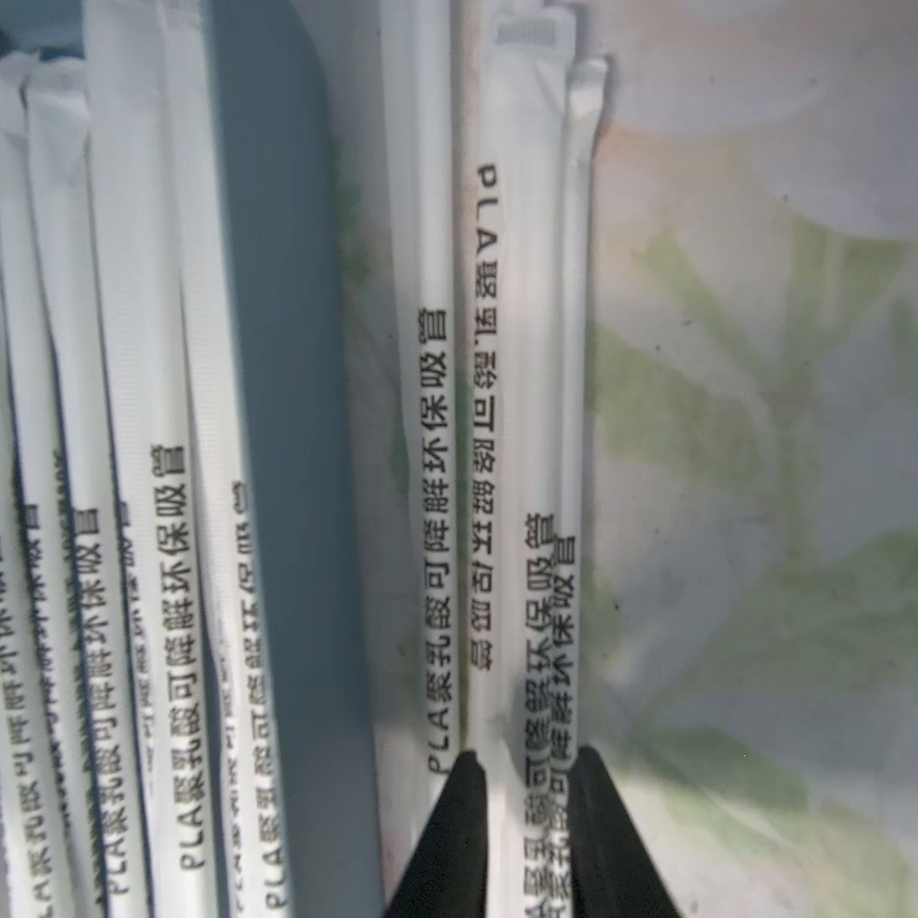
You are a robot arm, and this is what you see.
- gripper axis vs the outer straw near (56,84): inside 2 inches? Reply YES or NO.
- NO
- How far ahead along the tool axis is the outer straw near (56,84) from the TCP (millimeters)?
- 60 millimeters
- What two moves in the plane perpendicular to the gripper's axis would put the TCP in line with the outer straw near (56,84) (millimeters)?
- left: 91 millimeters, up: 106 millimeters
